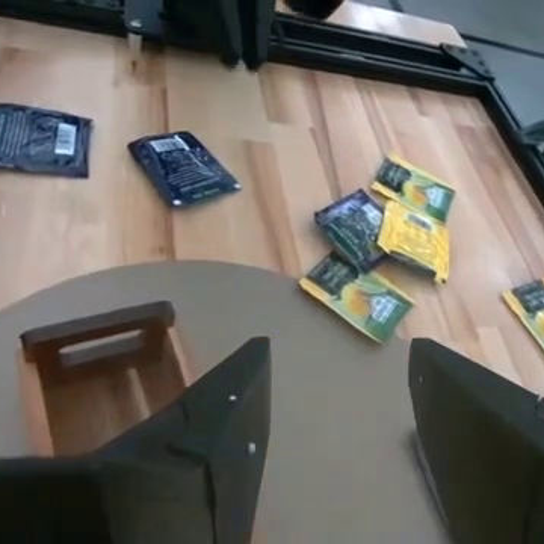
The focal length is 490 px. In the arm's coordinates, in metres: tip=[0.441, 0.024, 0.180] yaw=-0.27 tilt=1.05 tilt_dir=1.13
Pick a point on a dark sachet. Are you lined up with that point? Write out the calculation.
Dark sachet: pixel (29, 138)
Spot straight below the gripper: (218, 529)
Error right in the image ≈ -0.168 m
Error up in the image ≈ 0.249 m
Image right, in the arm's axes = (cos(yaw), sin(yaw)) = (cos(-0.27), sin(-0.27)) = (0.964, -0.267)
Image up, in the arm's axes = (-sin(yaw), cos(yaw)) = (0.267, 0.964)
Move = error right × image right + error up × image up = -0.168 × (0.964, -0.267) + 0.249 × (0.267, 0.964) = (-0.095, 0.285) m
Target = tip + move = (0.441, 0.024) + (-0.095, 0.285) = (0.346, 0.309) m
Distance to move = √((-0.095)² + 0.285²) = 0.300 m
Lined up (within 0.02 m)? 0.300 ≥ 0.02, so no
